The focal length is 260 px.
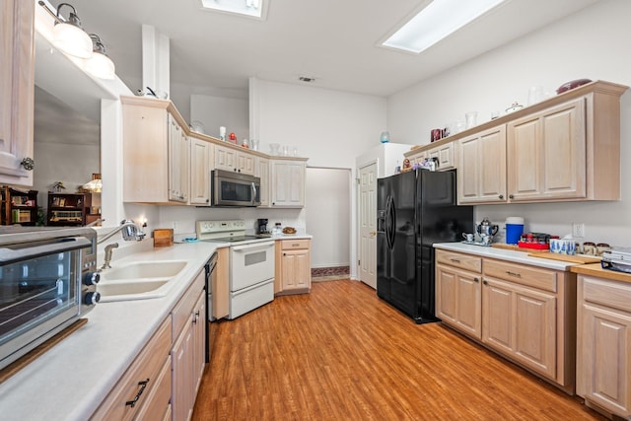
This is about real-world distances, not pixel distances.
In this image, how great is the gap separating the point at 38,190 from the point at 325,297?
13.0ft

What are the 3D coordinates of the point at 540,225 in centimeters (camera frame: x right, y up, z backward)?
(224, -15, -263)

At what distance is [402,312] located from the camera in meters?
3.31

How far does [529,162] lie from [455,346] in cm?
184

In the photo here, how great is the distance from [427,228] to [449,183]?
0.62m

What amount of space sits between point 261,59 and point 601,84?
351 cm

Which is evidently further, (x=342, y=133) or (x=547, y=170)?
(x=342, y=133)

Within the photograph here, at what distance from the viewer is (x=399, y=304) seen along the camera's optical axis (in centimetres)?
333

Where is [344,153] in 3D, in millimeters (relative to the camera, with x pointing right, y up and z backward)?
(537, 1057, -4887)

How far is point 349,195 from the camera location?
16.2ft

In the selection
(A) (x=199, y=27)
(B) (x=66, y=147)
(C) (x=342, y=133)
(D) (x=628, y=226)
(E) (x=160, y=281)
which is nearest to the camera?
(E) (x=160, y=281)

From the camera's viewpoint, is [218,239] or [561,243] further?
[218,239]

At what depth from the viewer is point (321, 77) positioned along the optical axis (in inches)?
167

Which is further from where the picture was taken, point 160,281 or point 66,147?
point 66,147

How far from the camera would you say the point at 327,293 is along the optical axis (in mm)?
4086

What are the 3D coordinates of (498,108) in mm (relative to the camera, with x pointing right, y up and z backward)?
(2161, 1200, -3125)

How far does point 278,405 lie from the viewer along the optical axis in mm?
1756

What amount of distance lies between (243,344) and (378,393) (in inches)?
51.5

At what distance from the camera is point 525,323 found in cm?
205

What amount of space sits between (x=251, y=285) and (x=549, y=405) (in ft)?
9.39

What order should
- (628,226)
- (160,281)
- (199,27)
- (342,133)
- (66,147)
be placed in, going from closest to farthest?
(160,281), (628,226), (199,27), (66,147), (342,133)

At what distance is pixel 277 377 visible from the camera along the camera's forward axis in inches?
80.6

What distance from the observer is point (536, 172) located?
2.34 meters
